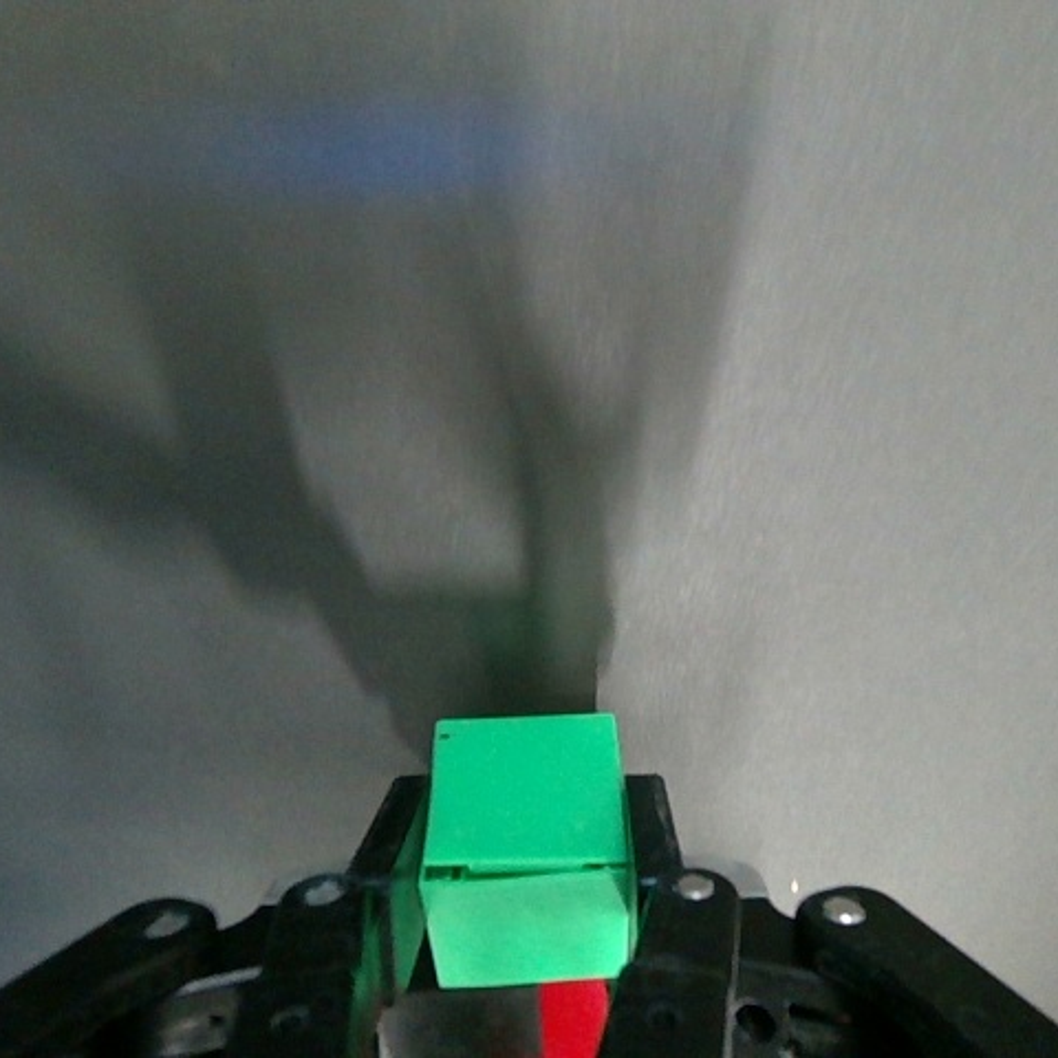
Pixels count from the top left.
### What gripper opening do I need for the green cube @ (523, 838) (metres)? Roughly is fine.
That'd be about 0.03m.

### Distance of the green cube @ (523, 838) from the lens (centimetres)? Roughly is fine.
That's 14cm.

